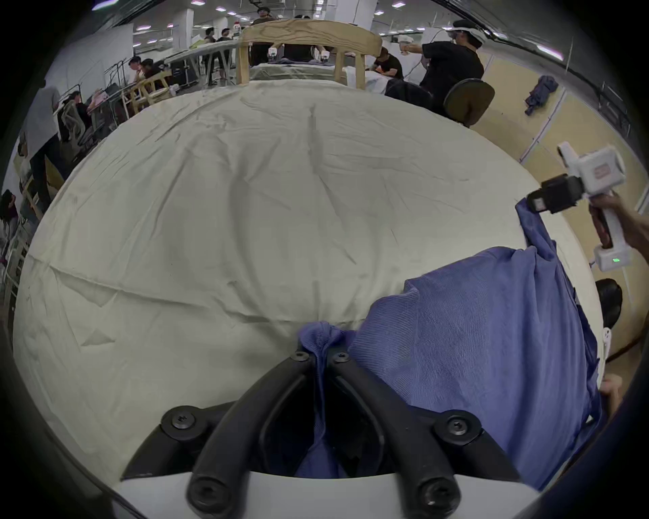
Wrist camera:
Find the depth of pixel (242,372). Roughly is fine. Roughly 8 cm from the viewpoint.
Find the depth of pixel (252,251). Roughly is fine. Roughly 11 cm from the viewpoint.
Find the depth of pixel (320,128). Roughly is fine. Roughly 22 cm from the viewpoint.
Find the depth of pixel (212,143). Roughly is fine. Roughly 18 cm from the viewpoint.
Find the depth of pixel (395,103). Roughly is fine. Roughly 43 cm from the viewpoint.
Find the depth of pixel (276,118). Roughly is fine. Roughly 23 cm from the viewpoint.
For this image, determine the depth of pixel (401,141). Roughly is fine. Pixel (401,141) sits about 24 cm away.
